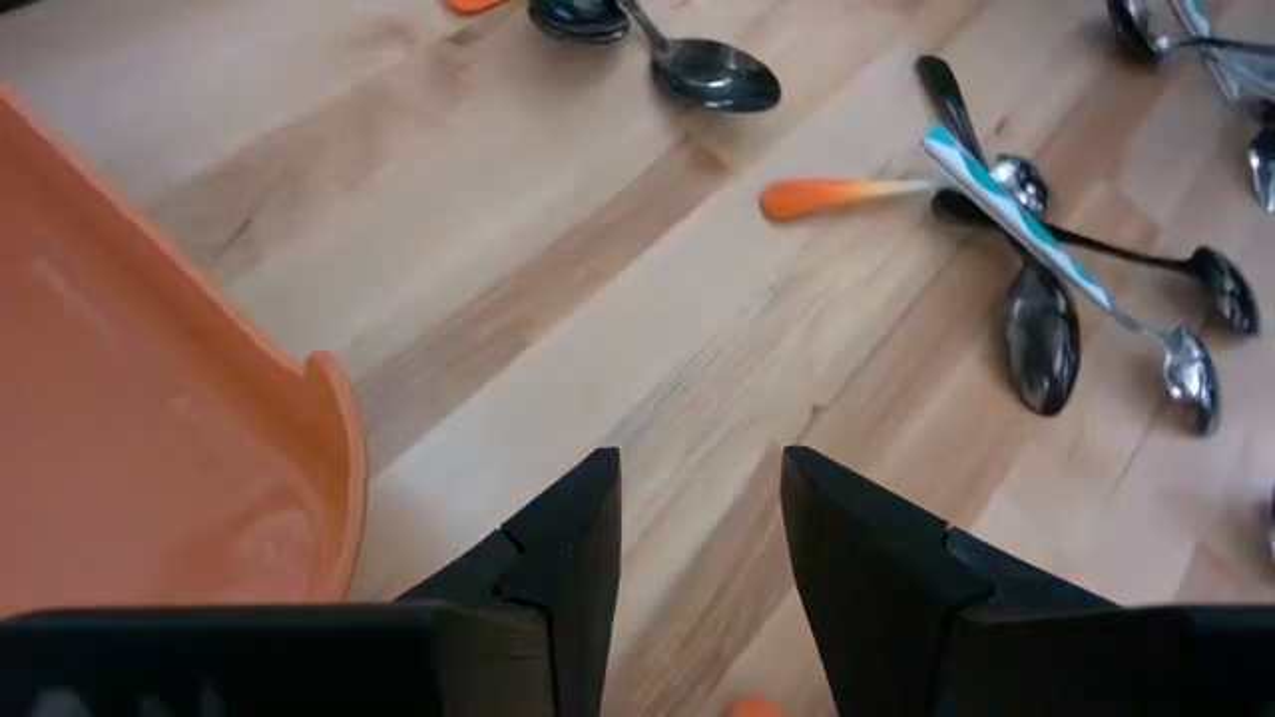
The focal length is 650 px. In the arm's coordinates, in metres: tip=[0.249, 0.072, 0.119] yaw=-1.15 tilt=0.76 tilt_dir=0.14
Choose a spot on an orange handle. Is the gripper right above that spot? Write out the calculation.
Orange handle: pixel (799, 198)
Spot straight below the gripper: (581, 550)
Gap right in the picture ≈ 0.093 m
Gap up in the picture ≈ 0.156 m
Picture right, in the arm's axes = (cos(yaw), sin(yaw)) = (cos(-1.15), sin(-1.15)) = (0.408, -0.913)
Picture up, in the arm's axes = (-sin(yaw), cos(yaw)) = (0.913, 0.408)
Move = gap right × picture right + gap up × picture up = 0.093 × (0.408, -0.913) + 0.156 × (0.913, 0.408) = (0.180, -0.021) m
New position = tip + move = (0.249, 0.072) + (0.180, -0.021) = (0.429, 0.051) m
Length of the move = √(0.180² + (-0.021)²) = 0.181 m
Lined up (within 0.02 m)? 0.181 ≥ 0.02, so no
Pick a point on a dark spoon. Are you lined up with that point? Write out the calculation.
Dark spoon: pixel (1206, 267)
Spot straight below the gripper: (581, 550)
Gap right in the picture ≈ 0.313 m
Gap up in the picture ≈ 0.144 m
Picture right, in the arm's axes = (cos(yaw), sin(yaw)) = (cos(-1.15), sin(-1.15)) = (0.408, -0.913)
Picture up, in the arm's axes = (-sin(yaw), cos(yaw)) = (0.913, 0.408)
Move = gap right × picture right + gap up × picture up = 0.313 × (0.408, -0.913) + 0.144 × (0.913, 0.408) = (0.259, -0.227) m
New position = tip + move = (0.249, 0.072) + (0.259, -0.227) = (0.508, -0.155) m
Length of the move = √(0.259² + (-0.227)²) = 0.344 m
Lined up (within 0.02 m)? 0.344 ≥ 0.02, so no
